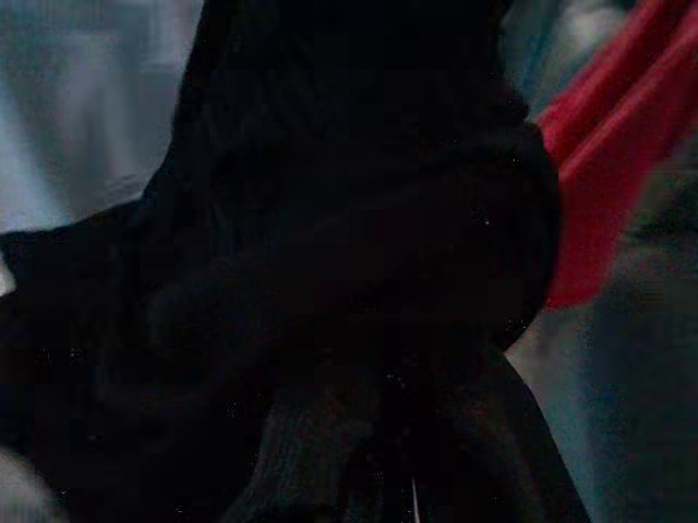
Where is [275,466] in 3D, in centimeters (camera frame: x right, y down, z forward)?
(-0.9, 2.6, 5.4)

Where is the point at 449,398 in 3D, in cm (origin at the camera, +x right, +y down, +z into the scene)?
(1.3, 1.9, 5.9)

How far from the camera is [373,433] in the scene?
58 mm

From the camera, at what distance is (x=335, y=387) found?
6.1 cm

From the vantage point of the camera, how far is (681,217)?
494mm

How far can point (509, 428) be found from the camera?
5.7cm

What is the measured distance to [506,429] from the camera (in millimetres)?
57

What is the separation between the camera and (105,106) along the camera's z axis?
0.325 meters

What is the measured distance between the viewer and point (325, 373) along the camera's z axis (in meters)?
0.062

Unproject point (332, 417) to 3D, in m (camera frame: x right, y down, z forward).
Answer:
(-0.002, 0.021, 0.057)

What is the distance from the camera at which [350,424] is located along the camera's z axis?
0.057m

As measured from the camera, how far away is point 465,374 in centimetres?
6.2
